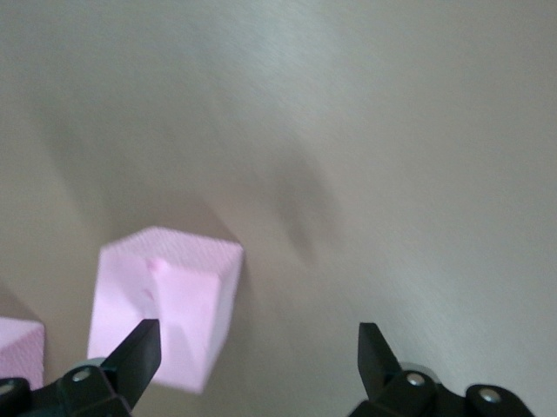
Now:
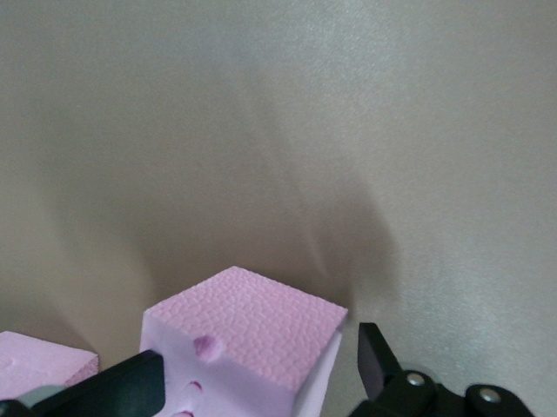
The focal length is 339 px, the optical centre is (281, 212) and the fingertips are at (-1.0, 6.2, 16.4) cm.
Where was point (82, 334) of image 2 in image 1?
[25, 303]
